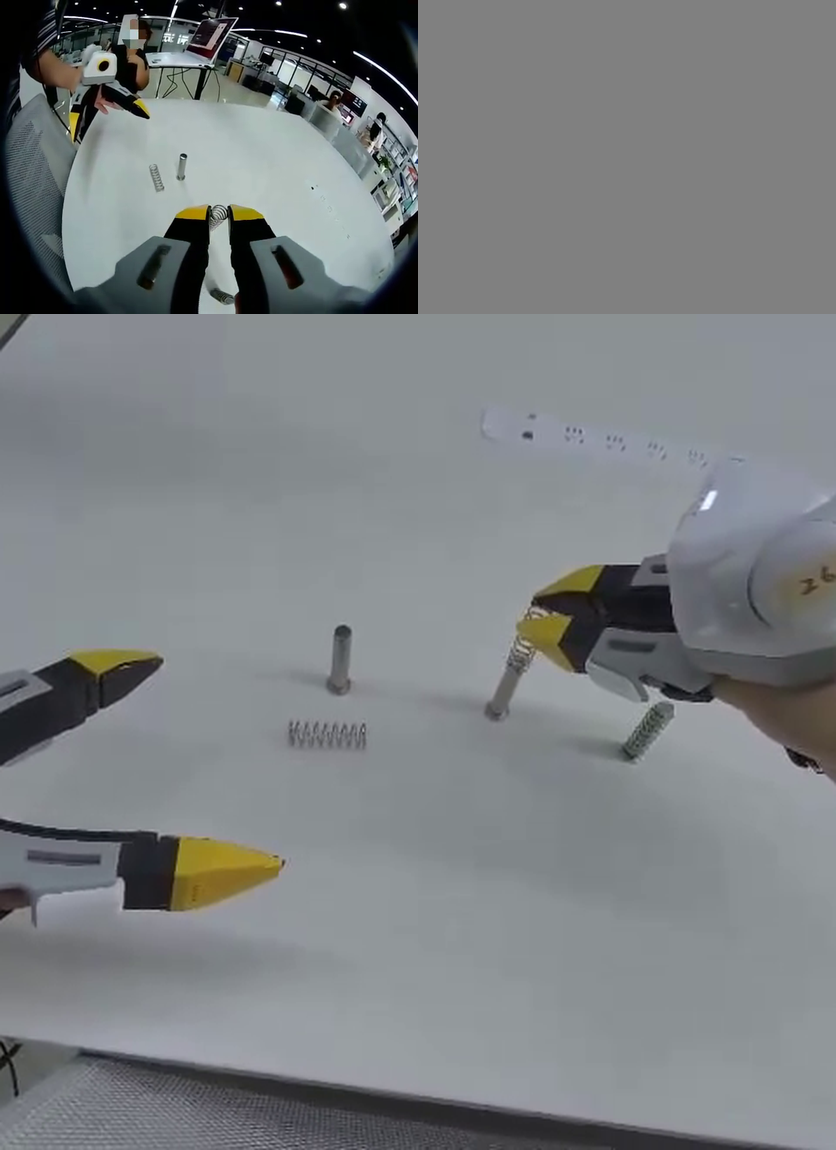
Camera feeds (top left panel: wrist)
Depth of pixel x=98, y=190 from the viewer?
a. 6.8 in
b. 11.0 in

a. 6.8 in

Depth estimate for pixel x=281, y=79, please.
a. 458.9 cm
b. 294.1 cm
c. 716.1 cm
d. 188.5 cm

a. 458.9 cm

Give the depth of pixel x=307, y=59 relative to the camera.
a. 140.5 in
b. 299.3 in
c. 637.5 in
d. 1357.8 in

a. 140.5 in

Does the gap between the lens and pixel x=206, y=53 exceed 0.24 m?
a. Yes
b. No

a. Yes

